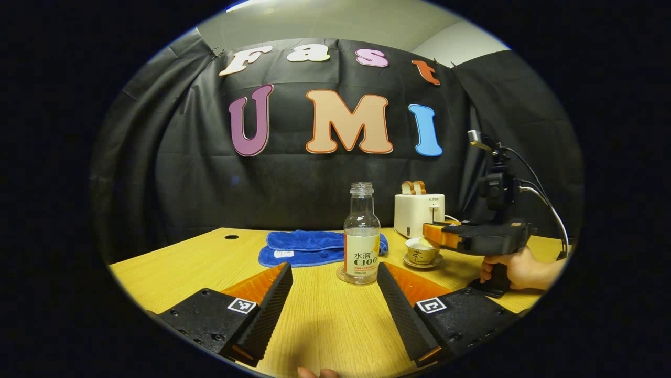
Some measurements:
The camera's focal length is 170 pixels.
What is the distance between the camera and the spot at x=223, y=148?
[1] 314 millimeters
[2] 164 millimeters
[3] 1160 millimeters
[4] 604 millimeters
4

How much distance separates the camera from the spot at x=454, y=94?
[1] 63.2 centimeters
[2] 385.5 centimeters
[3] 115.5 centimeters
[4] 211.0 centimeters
1

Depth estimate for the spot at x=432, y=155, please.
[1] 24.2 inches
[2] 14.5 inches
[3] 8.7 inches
1

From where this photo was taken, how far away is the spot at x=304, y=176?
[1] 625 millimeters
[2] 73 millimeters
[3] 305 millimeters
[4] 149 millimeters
1

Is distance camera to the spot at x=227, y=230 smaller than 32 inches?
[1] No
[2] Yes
2

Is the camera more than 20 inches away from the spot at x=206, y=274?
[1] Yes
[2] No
2

